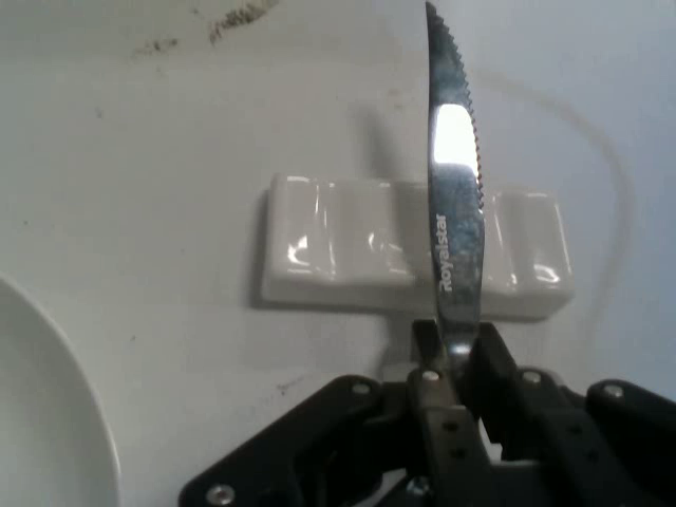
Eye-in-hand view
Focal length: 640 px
The plate near <42, 423>: less than 13 centimeters from camera? Yes or no?
no

Is pixel <574, 318> more in the foreground than the knife near <455, 211>? Yes or no?
no

Say the depth of pixel <288, 423>. Roughly is fine.
12 centimeters

Is pixel <604, 305> less than 60 centimeters away from where the picture was taken? Yes or no?
yes

I want to know how far the plate near <42, 423> is from the knife near <455, 211>. Roughly is fine.
13 centimeters

